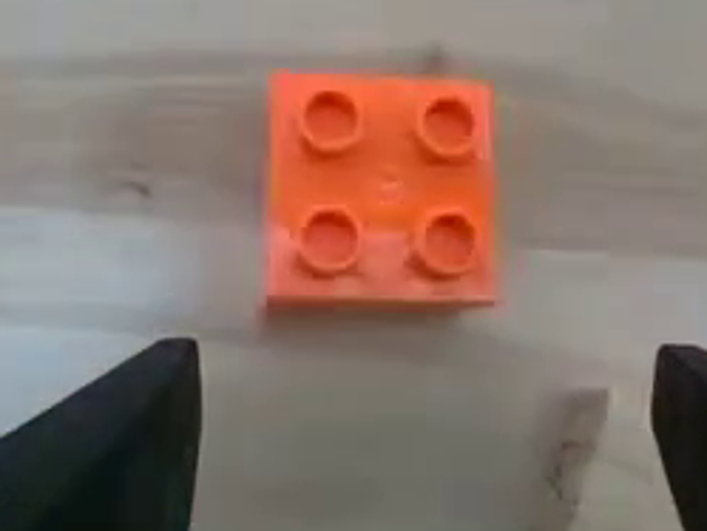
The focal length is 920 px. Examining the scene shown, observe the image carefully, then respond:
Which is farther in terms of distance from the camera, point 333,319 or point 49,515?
point 333,319

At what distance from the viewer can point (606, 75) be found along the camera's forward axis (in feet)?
0.514

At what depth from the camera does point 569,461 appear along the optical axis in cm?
14.3

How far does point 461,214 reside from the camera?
0.125m

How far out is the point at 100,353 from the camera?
13.9cm

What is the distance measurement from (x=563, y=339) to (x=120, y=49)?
8.4 cm

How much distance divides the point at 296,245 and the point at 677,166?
71 millimetres

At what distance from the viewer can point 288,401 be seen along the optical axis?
0.464ft

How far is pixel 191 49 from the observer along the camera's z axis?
147mm

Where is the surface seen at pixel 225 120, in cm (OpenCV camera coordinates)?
(-2.0, -2.3, 14.7)

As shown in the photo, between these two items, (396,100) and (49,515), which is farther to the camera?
(396,100)

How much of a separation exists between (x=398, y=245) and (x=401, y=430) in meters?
0.033

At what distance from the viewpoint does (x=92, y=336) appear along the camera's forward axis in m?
0.139

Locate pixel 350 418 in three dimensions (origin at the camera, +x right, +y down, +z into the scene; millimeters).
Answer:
(0, 23, 142)

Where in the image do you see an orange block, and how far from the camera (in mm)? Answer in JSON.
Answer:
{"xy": [384, 197], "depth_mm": 127}

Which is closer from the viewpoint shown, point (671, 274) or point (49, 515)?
point (49, 515)

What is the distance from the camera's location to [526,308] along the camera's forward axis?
14.9cm
